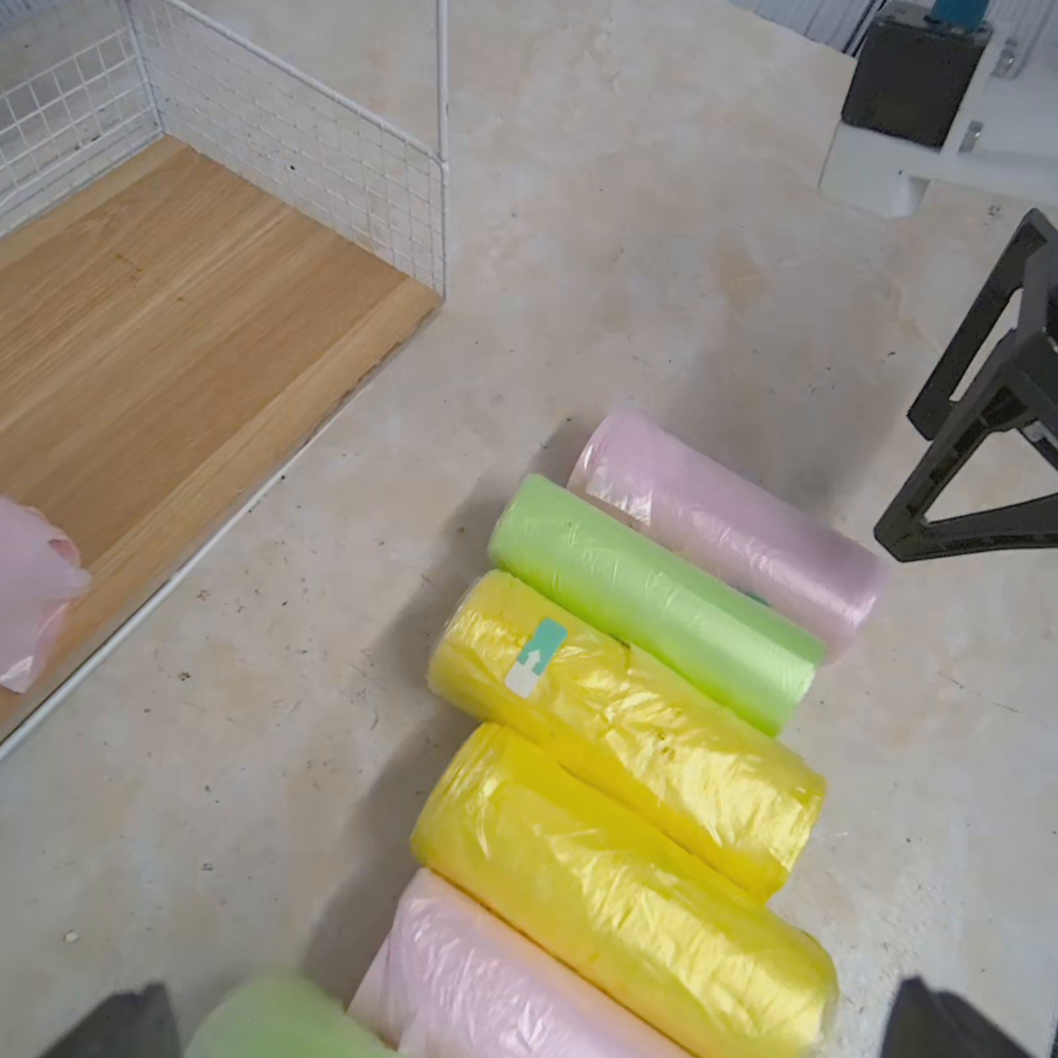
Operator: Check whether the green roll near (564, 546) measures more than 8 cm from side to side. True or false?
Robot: False
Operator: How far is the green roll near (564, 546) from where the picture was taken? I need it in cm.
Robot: Approx. 29.2 cm
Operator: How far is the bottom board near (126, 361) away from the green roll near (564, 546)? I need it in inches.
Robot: Approx. 8.5 in
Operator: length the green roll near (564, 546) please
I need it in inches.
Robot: Approx. 4.8 in
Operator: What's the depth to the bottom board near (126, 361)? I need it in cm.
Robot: Approx. 35.2 cm
